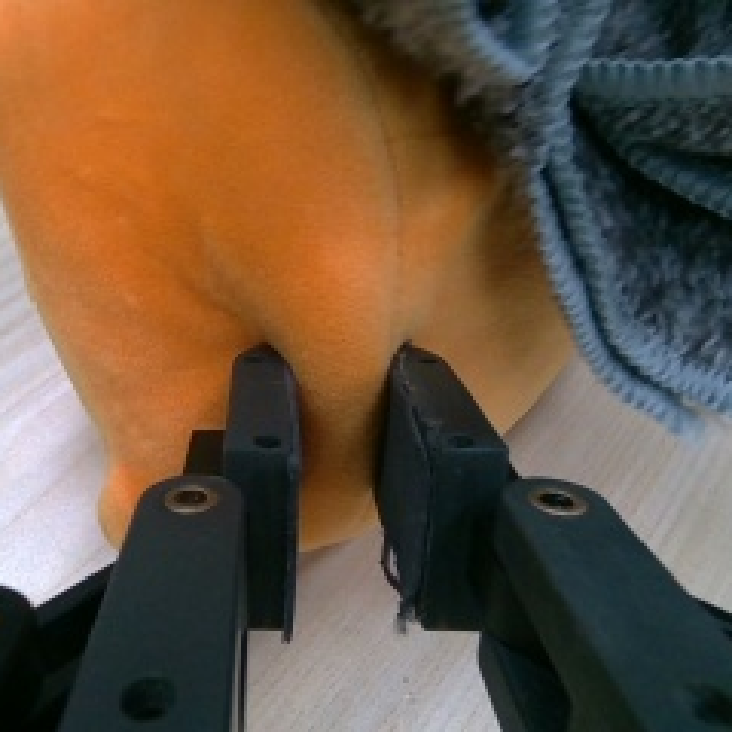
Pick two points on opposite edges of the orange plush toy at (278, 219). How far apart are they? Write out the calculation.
Physical size ≈ 7.5 cm
Edge pixels: (41, 307), (479, 145)
Apparent size = √((479 − 41)² + (307 − 145)²) = 467 px
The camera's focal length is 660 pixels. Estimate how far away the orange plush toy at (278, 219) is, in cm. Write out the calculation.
Depth = focal length × physical size / apparent size = 660 × 7.5 / 467 = 10.6 cm
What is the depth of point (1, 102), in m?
0.095
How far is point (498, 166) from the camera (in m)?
0.108
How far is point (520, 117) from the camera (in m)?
0.098
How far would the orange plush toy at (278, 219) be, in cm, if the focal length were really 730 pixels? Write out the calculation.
Depth = focal length × physical size / apparent size = 730 × 7.5 / 467 = 11.7 cm
